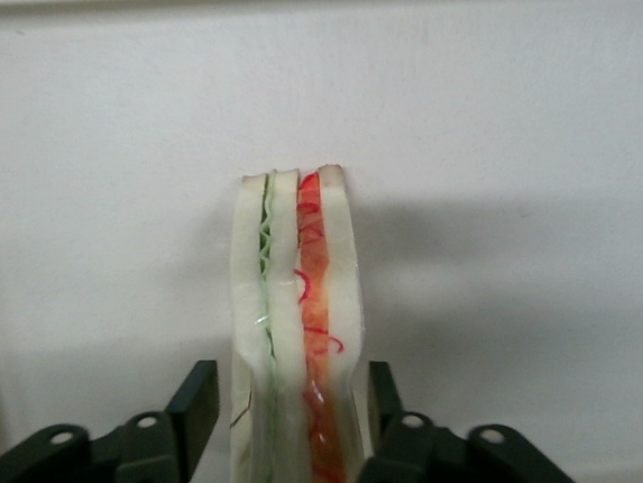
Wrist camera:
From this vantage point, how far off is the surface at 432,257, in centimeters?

Around 21.6 centimeters

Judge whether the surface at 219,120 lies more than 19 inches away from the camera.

No

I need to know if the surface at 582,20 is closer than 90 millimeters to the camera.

No

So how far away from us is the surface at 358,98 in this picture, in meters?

Around 0.199 meters

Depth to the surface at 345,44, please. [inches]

Around 7.6 inches

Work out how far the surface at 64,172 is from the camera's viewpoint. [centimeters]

Around 20.1 centimeters

